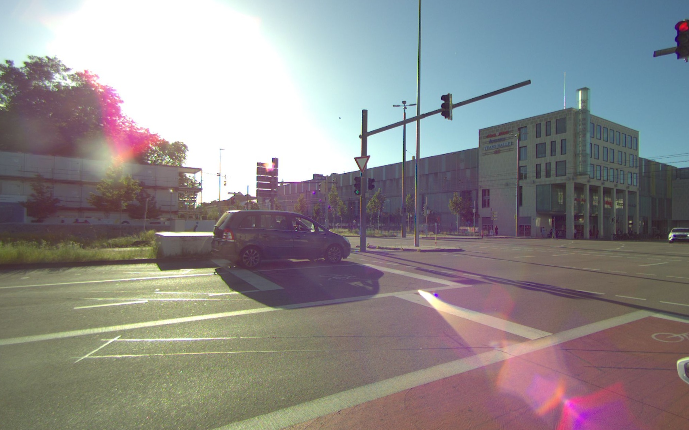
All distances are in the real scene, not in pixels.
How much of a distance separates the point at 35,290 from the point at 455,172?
78.7 m

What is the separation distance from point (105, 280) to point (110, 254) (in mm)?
3759

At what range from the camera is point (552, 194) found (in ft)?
208

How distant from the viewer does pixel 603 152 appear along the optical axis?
219 ft

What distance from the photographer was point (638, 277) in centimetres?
949

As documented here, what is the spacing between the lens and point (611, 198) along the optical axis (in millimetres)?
68286

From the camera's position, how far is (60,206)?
130 ft

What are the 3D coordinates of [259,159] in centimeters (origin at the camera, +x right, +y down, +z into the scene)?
(-773, -480, 3275)

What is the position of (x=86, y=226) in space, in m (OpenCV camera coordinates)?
(-21.56, 0.94, 30.14)

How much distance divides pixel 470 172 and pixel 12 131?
249 ft

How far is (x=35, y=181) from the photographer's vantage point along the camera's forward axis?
38630mm

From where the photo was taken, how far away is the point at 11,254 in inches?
383

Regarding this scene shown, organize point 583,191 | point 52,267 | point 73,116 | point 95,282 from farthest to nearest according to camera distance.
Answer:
point 583,191
point 73,116
point 52,267
point 95,282

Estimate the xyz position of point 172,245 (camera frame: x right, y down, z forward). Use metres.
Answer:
(-5.64, 0.96, 11.80)

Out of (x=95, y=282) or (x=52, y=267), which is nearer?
(x=95, y=282)

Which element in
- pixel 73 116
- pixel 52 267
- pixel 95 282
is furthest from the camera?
pixel 73 116

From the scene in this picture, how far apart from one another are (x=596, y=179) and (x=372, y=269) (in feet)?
234

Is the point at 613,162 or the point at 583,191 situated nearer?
the point at 583,191

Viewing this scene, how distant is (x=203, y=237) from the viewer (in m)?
9.46

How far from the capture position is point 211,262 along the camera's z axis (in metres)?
10.5

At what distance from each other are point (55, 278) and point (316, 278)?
221 inches

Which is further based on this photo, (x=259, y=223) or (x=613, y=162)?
(x=613, y=162)

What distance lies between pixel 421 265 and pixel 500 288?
3.33 metres
